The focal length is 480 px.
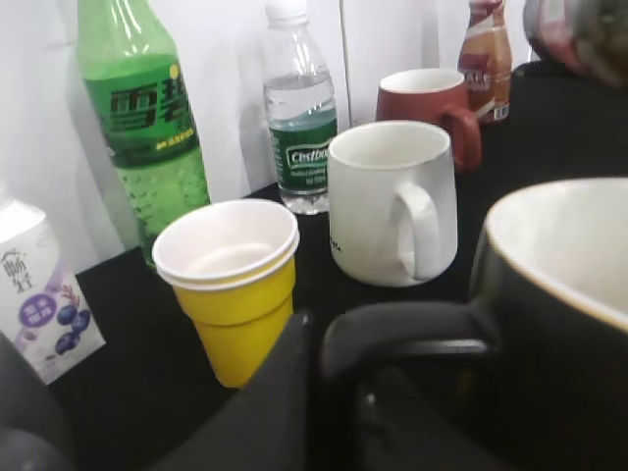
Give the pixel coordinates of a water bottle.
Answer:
[299, 118]

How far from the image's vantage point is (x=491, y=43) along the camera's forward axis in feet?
1.551

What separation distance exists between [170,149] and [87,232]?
4.50 inches

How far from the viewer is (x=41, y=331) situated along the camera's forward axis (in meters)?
0.253

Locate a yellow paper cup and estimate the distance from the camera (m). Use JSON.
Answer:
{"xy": [231, 285], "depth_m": 0.201}

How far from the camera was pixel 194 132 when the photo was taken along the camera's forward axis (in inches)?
11.91

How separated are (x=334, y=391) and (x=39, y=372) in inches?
9.21

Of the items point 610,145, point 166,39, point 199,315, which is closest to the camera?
point 199,315

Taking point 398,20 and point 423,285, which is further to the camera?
point 398,20

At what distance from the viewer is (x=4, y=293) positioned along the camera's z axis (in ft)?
0.776

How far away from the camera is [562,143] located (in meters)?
0.453

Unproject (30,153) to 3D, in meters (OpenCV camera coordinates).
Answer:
(-0.184, -0.043, 0.318)

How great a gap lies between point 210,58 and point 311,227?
15.2cm

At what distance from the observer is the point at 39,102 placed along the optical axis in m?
0.312

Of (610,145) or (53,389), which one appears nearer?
(53,389)

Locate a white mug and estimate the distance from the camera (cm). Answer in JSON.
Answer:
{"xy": [392, 201], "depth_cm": 27.4}

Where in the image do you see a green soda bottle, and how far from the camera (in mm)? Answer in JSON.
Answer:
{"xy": [142, 118], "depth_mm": 275}

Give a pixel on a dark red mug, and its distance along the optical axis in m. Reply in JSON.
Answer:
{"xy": [432, 103], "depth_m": 0.388}

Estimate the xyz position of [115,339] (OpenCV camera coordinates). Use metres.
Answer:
(-0.117, 0.071, 0.288)

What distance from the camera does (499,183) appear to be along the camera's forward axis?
15.82 inches

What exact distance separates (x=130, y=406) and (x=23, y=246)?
0.095 m

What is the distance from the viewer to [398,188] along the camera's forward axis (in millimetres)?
270
